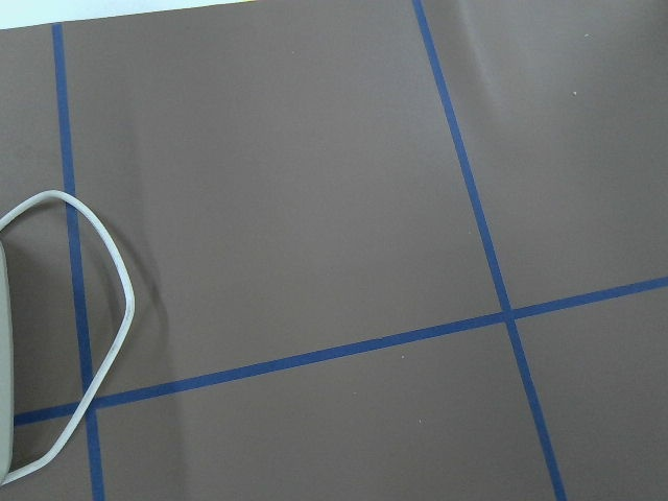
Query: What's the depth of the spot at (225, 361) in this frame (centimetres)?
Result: 45.1cm.
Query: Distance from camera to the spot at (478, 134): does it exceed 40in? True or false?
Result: False.
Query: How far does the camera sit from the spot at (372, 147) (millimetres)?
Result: 516mm.
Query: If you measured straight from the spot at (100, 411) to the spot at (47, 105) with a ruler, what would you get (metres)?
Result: 0.311m.
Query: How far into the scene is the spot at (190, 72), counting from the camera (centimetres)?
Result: 51.7cm.
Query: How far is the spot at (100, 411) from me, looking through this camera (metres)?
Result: 0.431m.
